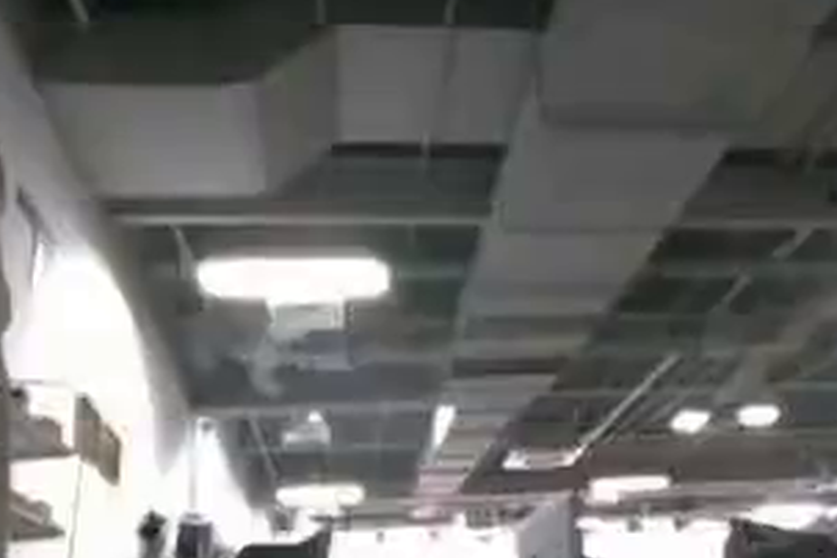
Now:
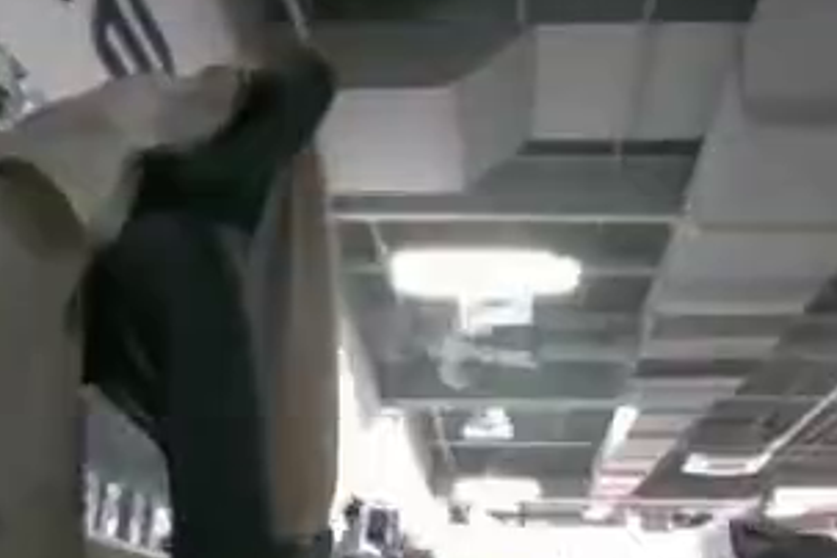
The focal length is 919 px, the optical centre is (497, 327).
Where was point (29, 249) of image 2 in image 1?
out of view
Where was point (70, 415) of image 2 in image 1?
out of view
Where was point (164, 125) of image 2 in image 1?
out of view
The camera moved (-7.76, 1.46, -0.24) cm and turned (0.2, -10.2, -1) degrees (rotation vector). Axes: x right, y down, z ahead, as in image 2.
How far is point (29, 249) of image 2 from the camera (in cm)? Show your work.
Match in image 1: out of view, so can't triangulate
Depth ~ 38.7 cm
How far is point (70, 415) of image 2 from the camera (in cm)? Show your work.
Match in image 1: out of view, so can't triangulate
Depth ~ 38.9 cm
